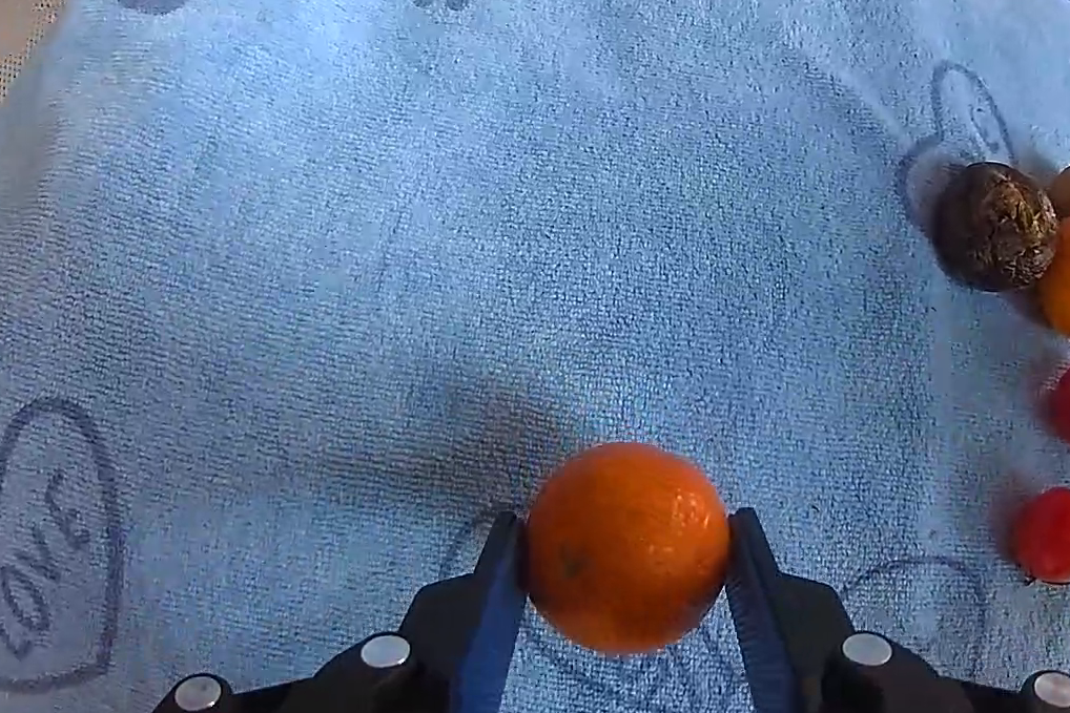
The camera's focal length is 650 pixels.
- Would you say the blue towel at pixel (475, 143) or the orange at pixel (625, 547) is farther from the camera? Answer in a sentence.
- The blue towel is farther.
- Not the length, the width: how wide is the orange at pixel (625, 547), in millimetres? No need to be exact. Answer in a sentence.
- I'd put it at 36 mm.
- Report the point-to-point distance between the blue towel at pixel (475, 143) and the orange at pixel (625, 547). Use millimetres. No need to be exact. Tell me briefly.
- Around 122 mm, point to point.
